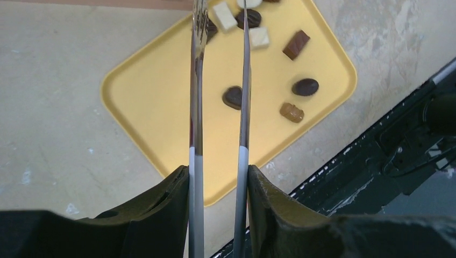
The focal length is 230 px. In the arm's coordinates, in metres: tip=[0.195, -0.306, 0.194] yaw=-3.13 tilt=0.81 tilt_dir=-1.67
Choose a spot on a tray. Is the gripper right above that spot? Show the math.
Tray: at (146, 84)
Spot straight below the gripper: (210, 145)
Gap right in the image ≈ -0.085 m
Gap up in the image ≈ 0.081 m
Image right, in the arm's axes = (cos(yaw), sin(yaw)) = (cos(-3.13), sin(-3.13)) = (-1.000, -0.012)
Image up, in the arm's axes = (-sin(yaw), cos(yaw)) = (0.012, -1.000)
Move = gap right · image right + gap up · image up = -0.085 · (-1.000, -0.012) + 0.081 · (0.012, -1.000) = (0.086, -0.080) m
Target = tip + move = (0.195, -0.306) + (0.086, -0.080) = (0.281, -0.386) m
Length of the move = √(0.086² + (-0.080)²) = 0.117 m
Lined up (within 0.02 m)? 0.117 ≥ 0.02, so no
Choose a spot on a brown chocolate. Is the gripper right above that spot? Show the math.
Brown chocolate: at (232, 98)
Spot straight below the gripper: (210, 145)
Gap right in the image ≈ 0.028 m
Gap up in the image ≈ 0.064 m
Image right, in the arm's axes = (cos(yaw), sin(yaw)) = (cos(-3.13), sin(-3.13)) = (-1.000, -0.012)
Image up, in the arm's axes = (-sin(yaw), cos(yaw)) = (0.012, -1.000)
Move = gap right · image right + gap up · image up = 0.028 · (-1.000, -0.012) + 0.064 · (0.012, -1.000) = (-0.027, -0.064) m
Target = tip + move = (0.195, -0.306) + (-0.027, -0.064) = (0.168, -0.370) m
Length of the move = √((-0.027)² + (-0.064)²) = 0.069 m
Lined up (within 0.02 m)? 0.069 ≥ 0.02, so no
